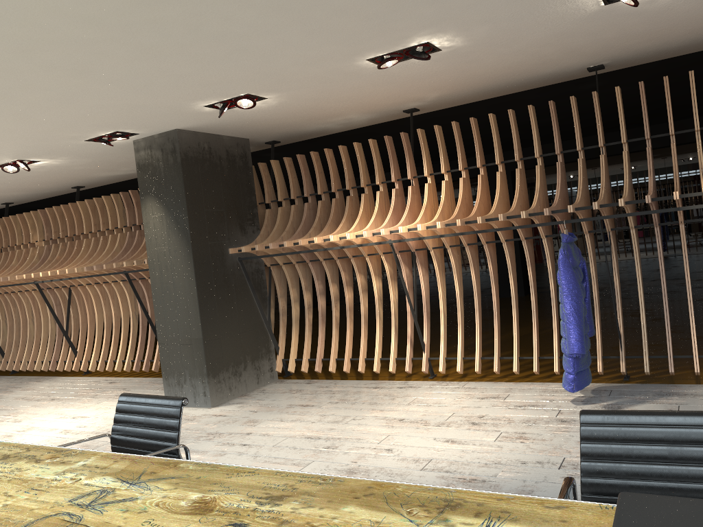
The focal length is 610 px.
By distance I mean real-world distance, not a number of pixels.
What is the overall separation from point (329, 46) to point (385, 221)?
2321 mm

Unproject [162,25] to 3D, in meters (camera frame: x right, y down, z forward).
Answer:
(-1.04, -1.25, 3.36)

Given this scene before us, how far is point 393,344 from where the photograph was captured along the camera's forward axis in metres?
6.32

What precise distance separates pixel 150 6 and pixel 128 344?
395 inches

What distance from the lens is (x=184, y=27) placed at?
3415 mm

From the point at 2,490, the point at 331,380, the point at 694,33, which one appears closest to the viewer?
the point at 2,490

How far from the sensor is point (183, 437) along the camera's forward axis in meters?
5.13

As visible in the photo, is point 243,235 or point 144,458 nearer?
point 144,458

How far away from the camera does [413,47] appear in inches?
168

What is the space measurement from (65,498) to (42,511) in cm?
9

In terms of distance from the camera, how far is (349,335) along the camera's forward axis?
6.62 meters

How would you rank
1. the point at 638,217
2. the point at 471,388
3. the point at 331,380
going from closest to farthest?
1. the point at 471,388
2. the point at 331,380
3. the point at 638,217

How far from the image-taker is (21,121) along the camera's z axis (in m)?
5.03

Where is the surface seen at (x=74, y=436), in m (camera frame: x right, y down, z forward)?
(-2.53, 1.68, 5.56)

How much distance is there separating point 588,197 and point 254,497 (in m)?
4.59

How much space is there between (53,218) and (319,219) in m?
4.79

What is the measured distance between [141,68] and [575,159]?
9.34m

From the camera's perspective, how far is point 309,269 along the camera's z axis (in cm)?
707

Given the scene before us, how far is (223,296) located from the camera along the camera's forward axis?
633cm

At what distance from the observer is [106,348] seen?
8.64m

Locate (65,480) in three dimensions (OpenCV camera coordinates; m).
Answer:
(-1.01, 0.80, 2.14)

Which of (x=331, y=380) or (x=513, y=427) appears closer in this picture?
(x=513, y=427)

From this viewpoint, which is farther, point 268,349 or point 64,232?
point 64,232
